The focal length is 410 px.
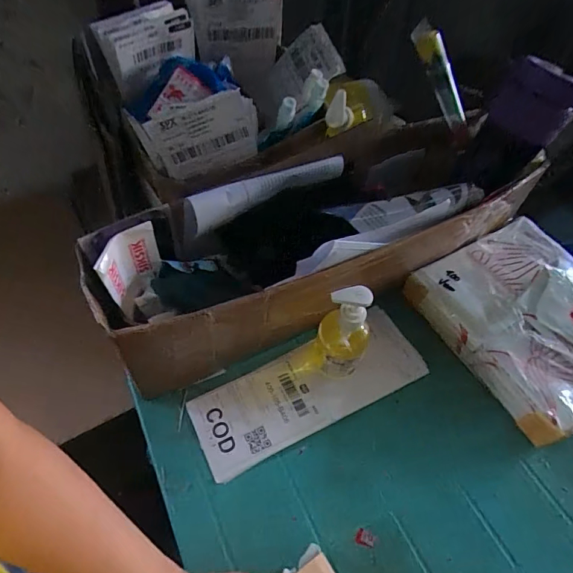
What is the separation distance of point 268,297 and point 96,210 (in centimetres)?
51.9

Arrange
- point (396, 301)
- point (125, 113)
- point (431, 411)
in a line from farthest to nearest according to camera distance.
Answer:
point (396, 301), point (431, 411), point (125, 113)

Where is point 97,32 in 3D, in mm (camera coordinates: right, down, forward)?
(-213, -285, 463)

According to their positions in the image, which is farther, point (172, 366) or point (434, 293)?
point (434, 293)

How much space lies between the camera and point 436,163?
25.66 inches

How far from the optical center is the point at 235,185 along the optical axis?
47.6cm

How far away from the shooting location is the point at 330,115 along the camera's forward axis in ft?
1.731

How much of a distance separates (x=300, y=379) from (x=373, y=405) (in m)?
0.097

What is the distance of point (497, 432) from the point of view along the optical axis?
0.513m

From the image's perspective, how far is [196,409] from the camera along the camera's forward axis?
49.4 centimetres

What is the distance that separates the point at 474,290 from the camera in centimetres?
56.0

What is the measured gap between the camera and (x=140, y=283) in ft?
1.575

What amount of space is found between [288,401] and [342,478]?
0.349ft

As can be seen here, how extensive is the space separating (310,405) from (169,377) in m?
0.174

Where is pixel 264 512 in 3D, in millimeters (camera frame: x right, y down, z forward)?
(-24, 243, 442)

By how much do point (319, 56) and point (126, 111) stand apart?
270 millimetres

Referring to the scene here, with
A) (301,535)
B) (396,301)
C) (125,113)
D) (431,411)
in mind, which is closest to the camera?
(301,535)

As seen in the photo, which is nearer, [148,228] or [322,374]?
[148,228]

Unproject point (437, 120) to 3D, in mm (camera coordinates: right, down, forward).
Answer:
(230, -253, 627)

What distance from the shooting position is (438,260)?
59.8cm

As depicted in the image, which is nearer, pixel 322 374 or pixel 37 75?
pixel 322 374

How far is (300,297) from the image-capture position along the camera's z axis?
0.467 meters

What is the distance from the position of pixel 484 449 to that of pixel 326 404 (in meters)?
0.199
